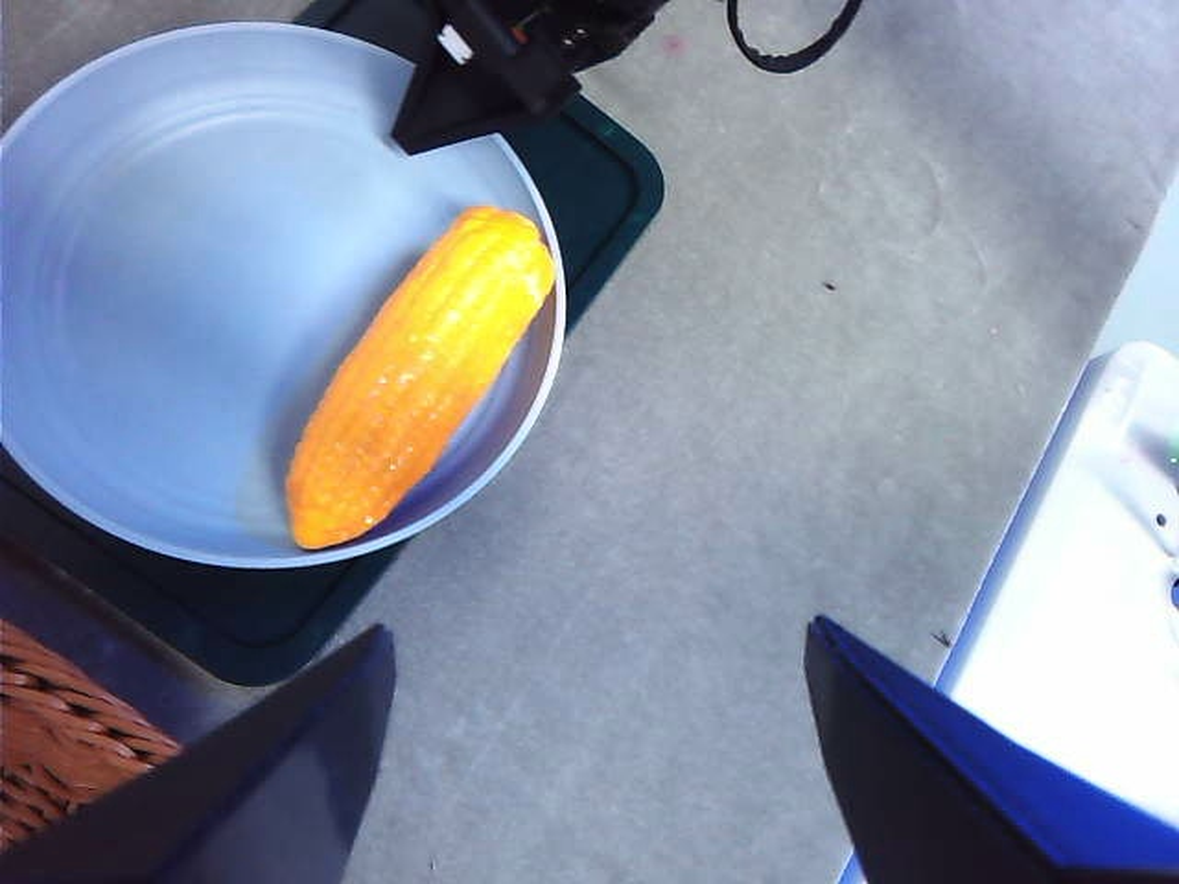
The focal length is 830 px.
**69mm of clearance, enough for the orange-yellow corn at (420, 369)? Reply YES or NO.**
YES

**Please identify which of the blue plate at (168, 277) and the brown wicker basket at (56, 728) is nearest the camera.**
The brown wicker basket

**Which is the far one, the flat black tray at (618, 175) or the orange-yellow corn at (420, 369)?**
The flat black tray

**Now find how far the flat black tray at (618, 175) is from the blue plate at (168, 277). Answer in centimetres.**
Approx. 19cm

